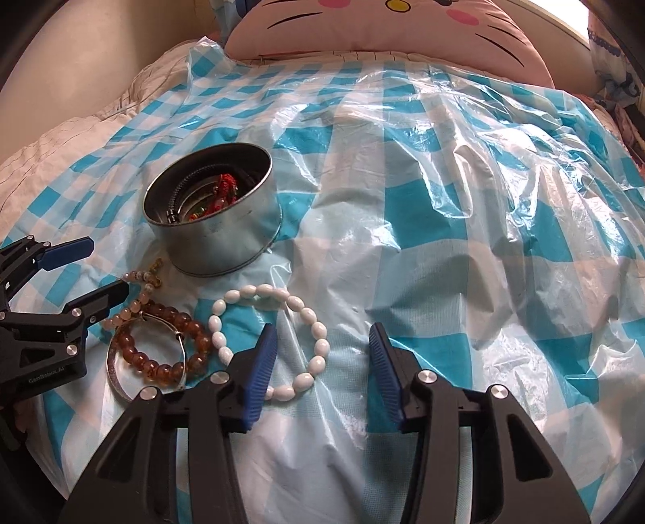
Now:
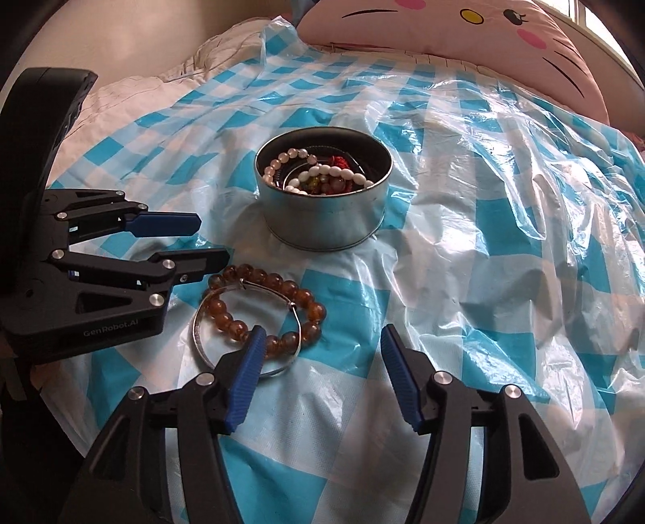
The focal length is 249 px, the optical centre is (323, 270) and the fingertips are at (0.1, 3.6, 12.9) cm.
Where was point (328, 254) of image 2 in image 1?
[220, 277]
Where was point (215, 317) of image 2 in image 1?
[124, 352]
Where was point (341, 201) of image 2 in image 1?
[217, 219]
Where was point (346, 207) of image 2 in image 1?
[224, 225]
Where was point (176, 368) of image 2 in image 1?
[100, 405]
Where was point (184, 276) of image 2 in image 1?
[92, 317]
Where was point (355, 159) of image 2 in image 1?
[247, 172]
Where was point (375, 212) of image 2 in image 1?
[262, 224]
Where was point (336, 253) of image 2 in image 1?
[227, 275]
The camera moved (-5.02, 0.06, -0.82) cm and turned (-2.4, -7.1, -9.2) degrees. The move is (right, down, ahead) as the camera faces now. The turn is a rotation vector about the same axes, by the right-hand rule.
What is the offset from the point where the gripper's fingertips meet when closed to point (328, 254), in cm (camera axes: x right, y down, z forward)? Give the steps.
Same point in image 1: (220, 277)
Lens distortion: too large to triangulate
Depth by eye ≈ 16.4 cm
Right of the camera = (x − centre x) × depth ÷ focal length = (328 − 323) × 16.4 ÷ 249 = 0.3 cm
Down from the camera = (y − centre y) × depth ÷ focal length = (254 − 270) × 16.4 ÷ 249 = -1.1 cm
From the fingertips = (right, down, depth) − fingertips = (0.3, -1.1, 16.4) − (0.1, 3.6, 12.9) = (0.2, -4.7, 3.5) cm
Between the fingers? no
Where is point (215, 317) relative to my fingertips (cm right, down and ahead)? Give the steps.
Same point in image 1: (124, 352)
Lens distortion: too large to triangulate
Depth by eye ≈ 13.5 cm
Right of the camera ≈ -6.4 cm
Down from the camera ≈ 2.8 cm
From the fingertips = (right, down, depth) − fingertips = (-6.4, 2.8, 13.5) − (0.1, 3.6, 12.9) = (-6.5, -0.8, 0.6) cm
Between the fingers? no
